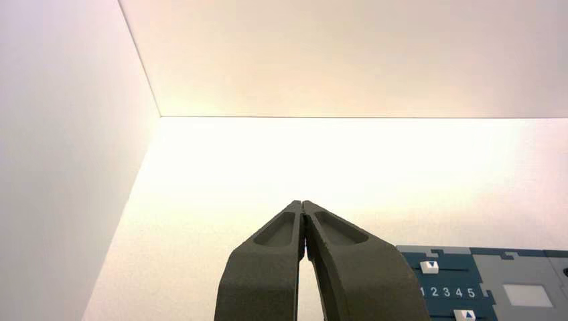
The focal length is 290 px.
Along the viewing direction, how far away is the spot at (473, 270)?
36.5 centimeters

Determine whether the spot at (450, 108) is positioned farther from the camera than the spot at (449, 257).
yes

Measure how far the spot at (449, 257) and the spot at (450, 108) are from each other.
38.8 centimeters

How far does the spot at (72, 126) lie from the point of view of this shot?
36.5 centimeters

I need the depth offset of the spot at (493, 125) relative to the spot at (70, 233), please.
26.3 centimeters

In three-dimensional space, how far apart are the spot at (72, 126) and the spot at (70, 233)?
13.7 centimeters

